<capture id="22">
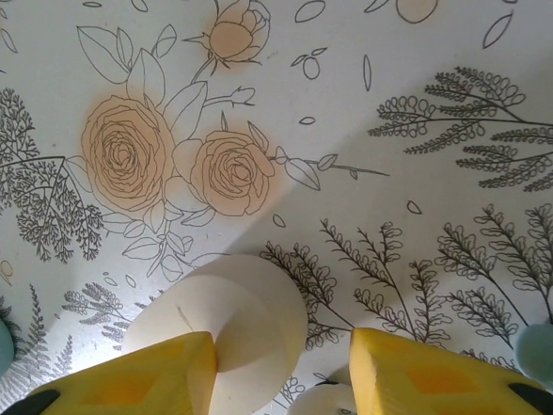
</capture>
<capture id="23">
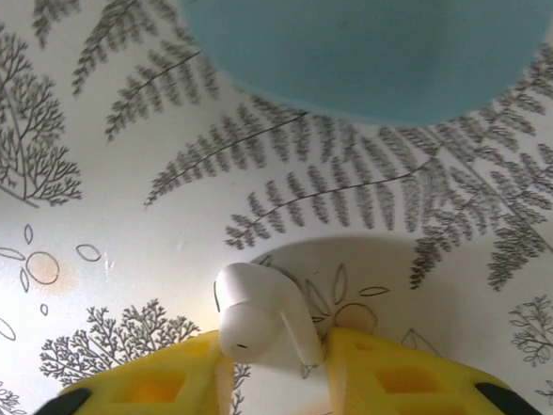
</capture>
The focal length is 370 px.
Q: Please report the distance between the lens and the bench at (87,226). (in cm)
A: 9.2 centimetres
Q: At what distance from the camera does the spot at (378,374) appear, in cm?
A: 6.9 centimetres
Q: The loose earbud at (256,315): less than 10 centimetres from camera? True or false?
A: True
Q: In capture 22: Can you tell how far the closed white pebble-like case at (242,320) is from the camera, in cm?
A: 9.7 centimetres
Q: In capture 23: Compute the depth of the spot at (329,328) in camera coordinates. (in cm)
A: 9.2 centimetres
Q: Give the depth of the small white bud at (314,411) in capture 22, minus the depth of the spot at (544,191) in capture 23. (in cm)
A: 2.5 centimetres
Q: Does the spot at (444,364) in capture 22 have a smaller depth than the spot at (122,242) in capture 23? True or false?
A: True
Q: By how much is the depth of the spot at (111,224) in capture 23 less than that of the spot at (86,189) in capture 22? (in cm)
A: 4.4 centimetres
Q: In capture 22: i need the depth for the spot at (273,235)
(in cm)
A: 11.1 centimetres
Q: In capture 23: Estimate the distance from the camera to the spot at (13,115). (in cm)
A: 8.8 centimetres
